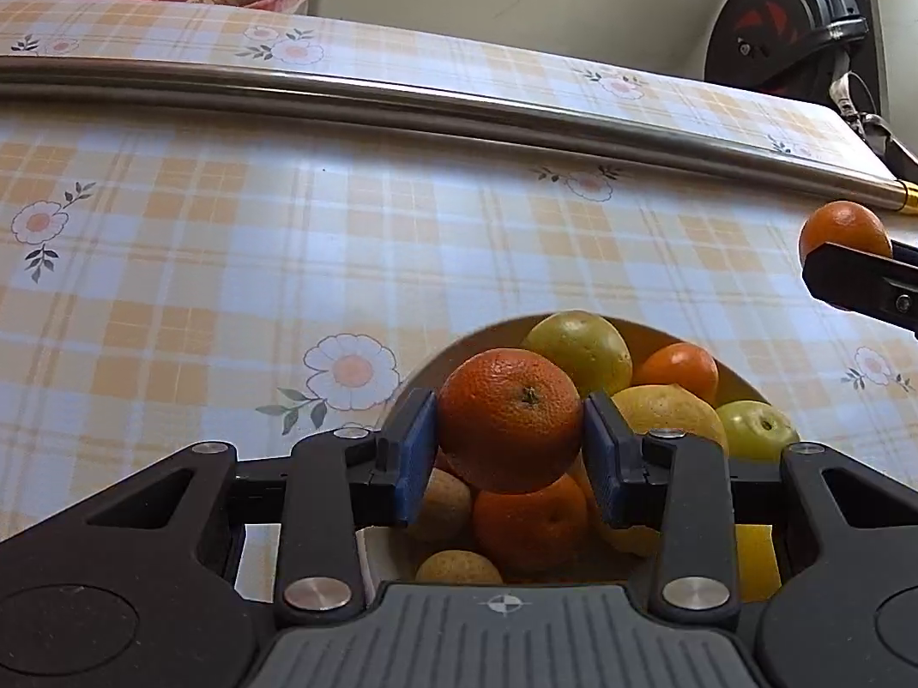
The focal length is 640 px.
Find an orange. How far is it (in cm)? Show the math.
Position in the image: (506, 407)
Endpoints: (509, 348), (509, 493)
Apparent size = 493 - 348 = 145 px
True size: about 3.1 cm
Depth = focal length * true size / apparent size = 640 * 3.1 / 145 = 13.7 cm
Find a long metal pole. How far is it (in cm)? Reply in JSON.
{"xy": [282, 93], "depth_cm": 35.3}
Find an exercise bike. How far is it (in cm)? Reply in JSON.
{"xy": [797, 31], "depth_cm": 119.9}
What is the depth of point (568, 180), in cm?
40.3
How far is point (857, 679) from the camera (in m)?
0.043
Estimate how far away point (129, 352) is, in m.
0.229
